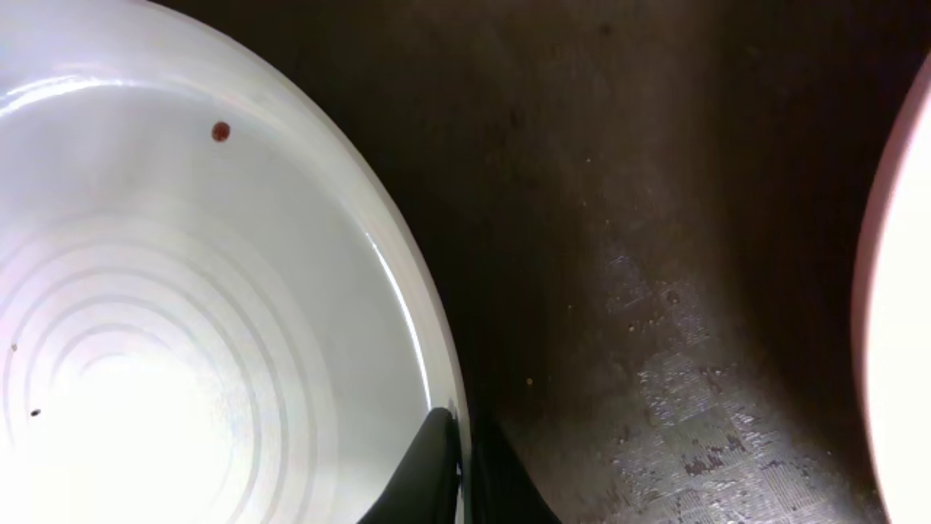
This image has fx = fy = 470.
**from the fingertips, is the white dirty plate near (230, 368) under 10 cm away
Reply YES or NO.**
YES

